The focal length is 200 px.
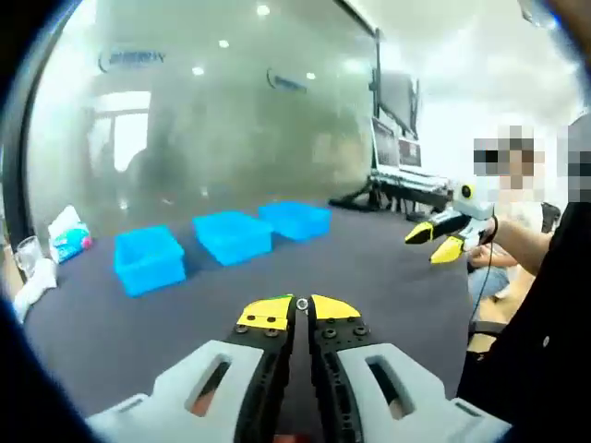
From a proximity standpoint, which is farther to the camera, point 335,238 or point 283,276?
point 335,238

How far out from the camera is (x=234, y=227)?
45.2 cm

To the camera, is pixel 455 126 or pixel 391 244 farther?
pixel 455 126

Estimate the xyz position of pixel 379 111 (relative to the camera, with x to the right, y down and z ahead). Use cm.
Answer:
(41.5, -54.6, 87.8)

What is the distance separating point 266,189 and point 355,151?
0.731 meters

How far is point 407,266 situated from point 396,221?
0.330 m

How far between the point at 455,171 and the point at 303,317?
2.663m

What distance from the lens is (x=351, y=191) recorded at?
1.256 meters

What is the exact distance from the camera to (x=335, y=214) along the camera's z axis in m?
0.678

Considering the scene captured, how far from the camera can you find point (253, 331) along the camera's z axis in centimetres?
6.7

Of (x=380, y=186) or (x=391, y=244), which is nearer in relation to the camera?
(x=391, y=244)

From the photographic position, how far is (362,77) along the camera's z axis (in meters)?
1.109

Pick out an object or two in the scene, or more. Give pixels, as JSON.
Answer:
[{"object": "nut", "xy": [302, 304]}]

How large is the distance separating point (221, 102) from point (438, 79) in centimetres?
275.1

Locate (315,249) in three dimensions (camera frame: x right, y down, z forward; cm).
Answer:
(2.9, 7.4, 40.6)

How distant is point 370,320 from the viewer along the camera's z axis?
0.203m

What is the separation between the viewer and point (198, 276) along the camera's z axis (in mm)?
277

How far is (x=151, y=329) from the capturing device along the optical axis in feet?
0.492
